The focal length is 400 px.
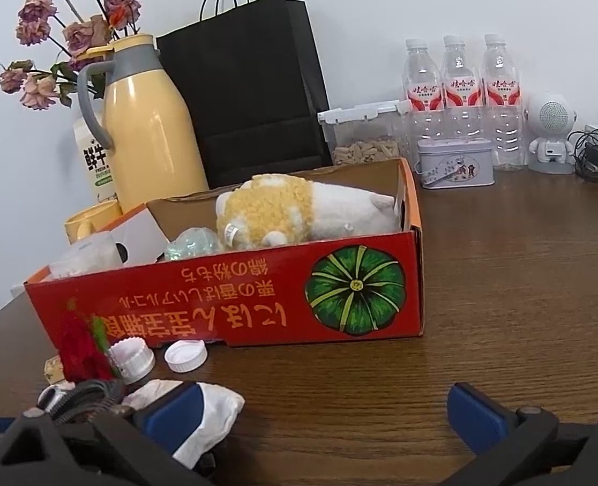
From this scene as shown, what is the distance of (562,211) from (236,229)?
366 mm

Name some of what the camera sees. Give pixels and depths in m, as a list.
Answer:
- crumpled white tissue (214, 422): 0.142 m

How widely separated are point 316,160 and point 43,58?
2.601 feet

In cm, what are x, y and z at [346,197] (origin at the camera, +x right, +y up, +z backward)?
(3.4, 3.3, -28.7)

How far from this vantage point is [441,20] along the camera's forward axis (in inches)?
21.86

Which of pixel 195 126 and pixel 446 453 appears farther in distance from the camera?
pixel 195 126

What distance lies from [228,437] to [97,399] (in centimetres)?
7.2

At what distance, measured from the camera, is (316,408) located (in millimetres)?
200

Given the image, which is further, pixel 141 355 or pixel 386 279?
pixel 141 355

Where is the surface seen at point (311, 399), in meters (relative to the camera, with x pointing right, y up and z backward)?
(0.006, -0.085, -0.206)

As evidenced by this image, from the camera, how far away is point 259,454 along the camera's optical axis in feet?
0.58

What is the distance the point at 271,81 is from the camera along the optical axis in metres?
0.57

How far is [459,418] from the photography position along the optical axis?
117 mm

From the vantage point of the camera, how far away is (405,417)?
7.05 inches

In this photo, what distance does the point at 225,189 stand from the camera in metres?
0.46

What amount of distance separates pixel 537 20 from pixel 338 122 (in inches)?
15.67

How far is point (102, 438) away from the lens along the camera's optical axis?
0.07 m
